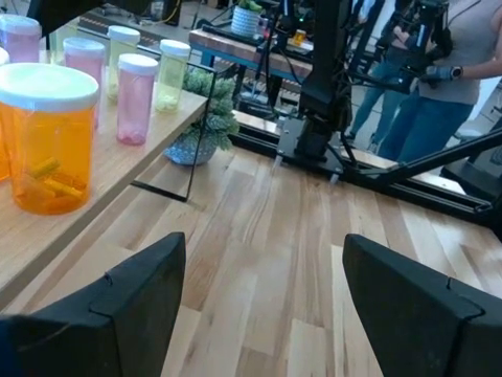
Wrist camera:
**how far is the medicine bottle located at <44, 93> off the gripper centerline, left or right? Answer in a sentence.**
The lateral move that lines the hand up with the medicine bottle located at <44, 93> is 95 millimeters left.

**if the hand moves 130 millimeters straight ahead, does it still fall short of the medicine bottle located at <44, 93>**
No

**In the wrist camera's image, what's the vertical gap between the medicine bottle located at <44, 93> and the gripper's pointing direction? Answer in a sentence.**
For the arm to point straight at the medicine bottle located at <44, 93>, its up/down shift in the gripper's own frame is 46 millimeters up.

